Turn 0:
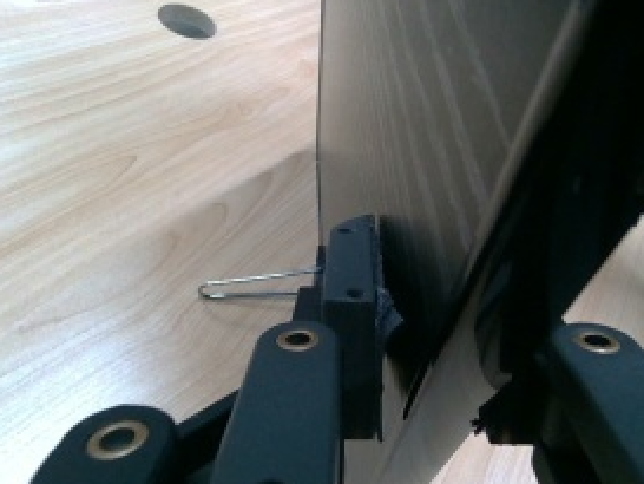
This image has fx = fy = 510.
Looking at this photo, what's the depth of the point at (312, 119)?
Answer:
435mm
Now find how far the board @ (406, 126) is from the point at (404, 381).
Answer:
48mm
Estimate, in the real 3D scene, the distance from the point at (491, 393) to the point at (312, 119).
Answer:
378mm
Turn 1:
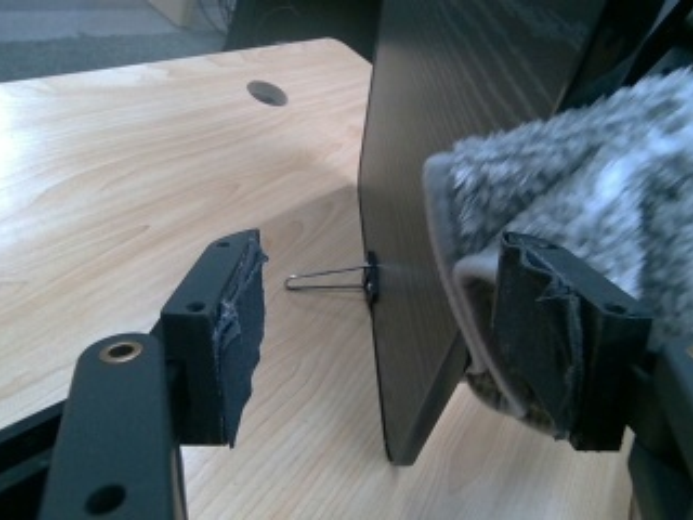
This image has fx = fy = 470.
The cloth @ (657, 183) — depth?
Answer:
103mm
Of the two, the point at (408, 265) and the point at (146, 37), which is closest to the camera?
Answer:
the point at (408, 265)
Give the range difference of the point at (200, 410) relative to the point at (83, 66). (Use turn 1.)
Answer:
-1367mm
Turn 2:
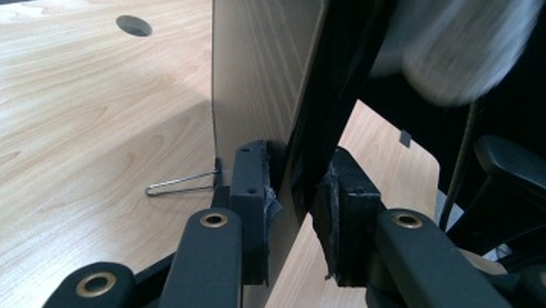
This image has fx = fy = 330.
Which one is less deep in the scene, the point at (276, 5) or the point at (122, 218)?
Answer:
the point at (276, 5)
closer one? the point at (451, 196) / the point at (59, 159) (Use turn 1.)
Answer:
the point at (451, 196)
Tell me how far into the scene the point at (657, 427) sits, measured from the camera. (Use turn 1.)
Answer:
69mm
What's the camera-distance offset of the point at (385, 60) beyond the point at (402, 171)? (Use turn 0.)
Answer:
26mm
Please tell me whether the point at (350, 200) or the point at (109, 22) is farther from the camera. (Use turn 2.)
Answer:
the point at (109, 22)
